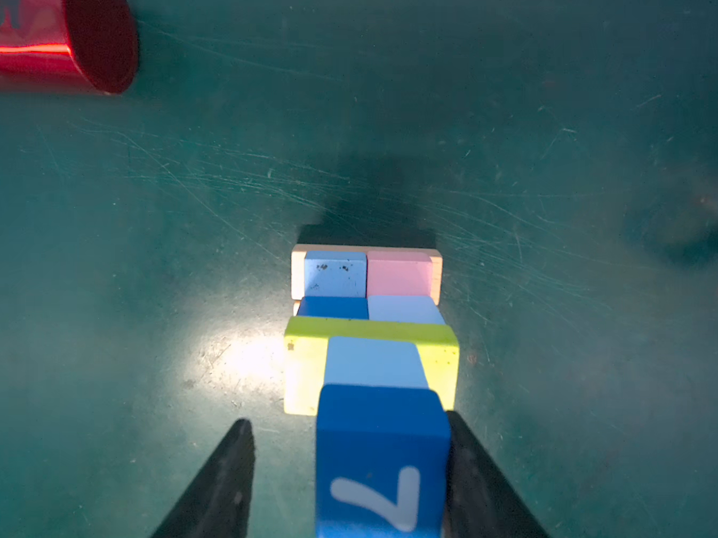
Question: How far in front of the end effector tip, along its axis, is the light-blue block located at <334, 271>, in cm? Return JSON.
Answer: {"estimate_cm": 7.7}

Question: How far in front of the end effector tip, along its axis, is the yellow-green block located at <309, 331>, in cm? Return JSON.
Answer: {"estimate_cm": 3.7}

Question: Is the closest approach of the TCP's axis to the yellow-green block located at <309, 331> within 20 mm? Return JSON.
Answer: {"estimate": true}

